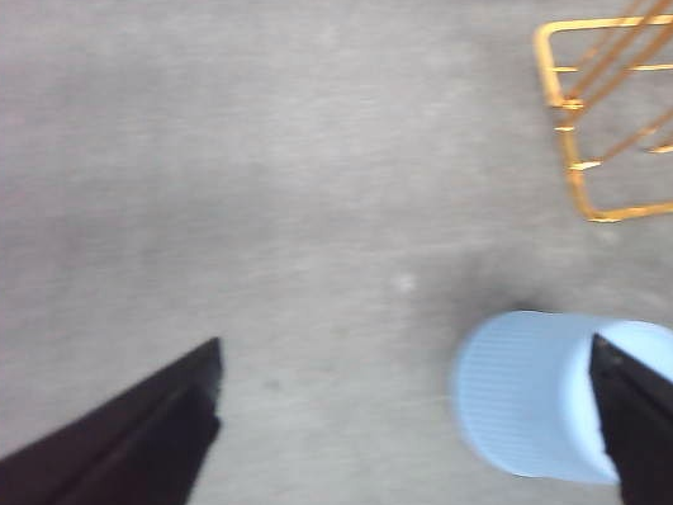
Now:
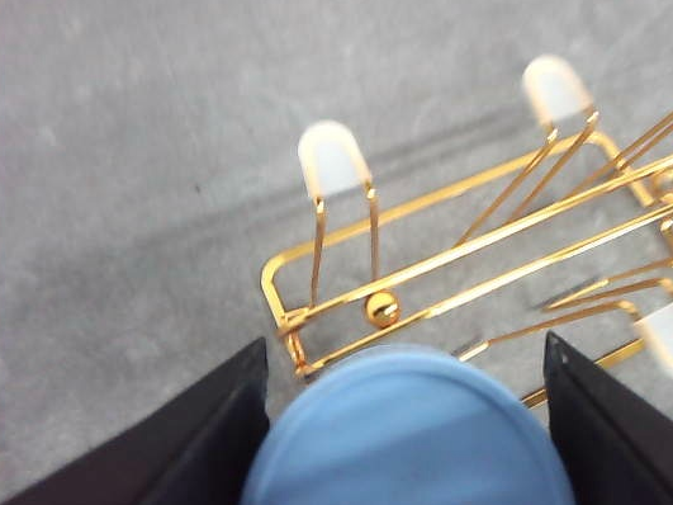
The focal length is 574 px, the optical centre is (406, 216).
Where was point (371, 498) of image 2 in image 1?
out of view
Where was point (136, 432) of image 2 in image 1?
on the gripper
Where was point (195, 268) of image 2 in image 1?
[488, 12]
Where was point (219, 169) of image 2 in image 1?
out of view
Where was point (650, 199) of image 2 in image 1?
out of view
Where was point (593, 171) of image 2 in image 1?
out of view
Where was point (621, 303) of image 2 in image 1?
out of view
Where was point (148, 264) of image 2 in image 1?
out of view
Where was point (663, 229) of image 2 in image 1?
out of view
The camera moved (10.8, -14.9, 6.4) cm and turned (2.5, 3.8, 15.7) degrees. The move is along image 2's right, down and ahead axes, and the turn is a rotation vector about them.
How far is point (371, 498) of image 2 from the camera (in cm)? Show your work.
Match in image 1: out of view, so can't triangulate
Estimated depth ≈ 8.8 cm
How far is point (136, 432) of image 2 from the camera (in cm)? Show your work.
Match in image 1: it moves with the camera, so can't triangulate
Estimated depth ≈ 8.7 cm
